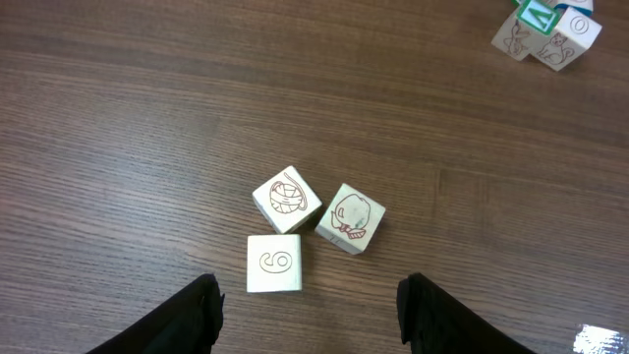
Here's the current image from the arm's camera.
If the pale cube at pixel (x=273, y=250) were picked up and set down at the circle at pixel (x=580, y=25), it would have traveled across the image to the right.
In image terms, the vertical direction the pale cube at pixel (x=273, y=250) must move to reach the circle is up.
